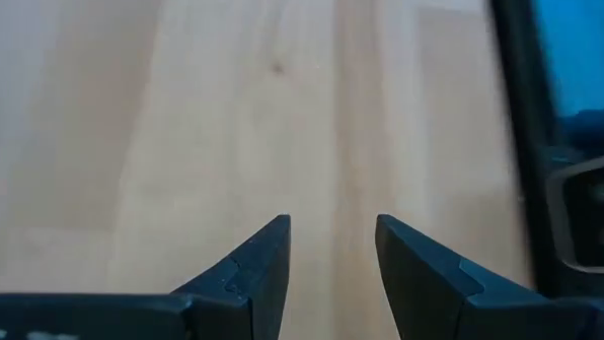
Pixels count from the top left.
From the lens, point (138, 184) is about 14.7 cm away.
From the lens, point (551, 238) is about 15.1 cm away.
From the lens, point (380, 75) is about 17.8 cm away.
From the lens, point (142, 14) is about 17.1 cm away.
From the lens, point (161, 80) is about 16.2 cm away.
From the lens, point (164, 261) is about 13.8 cm away.
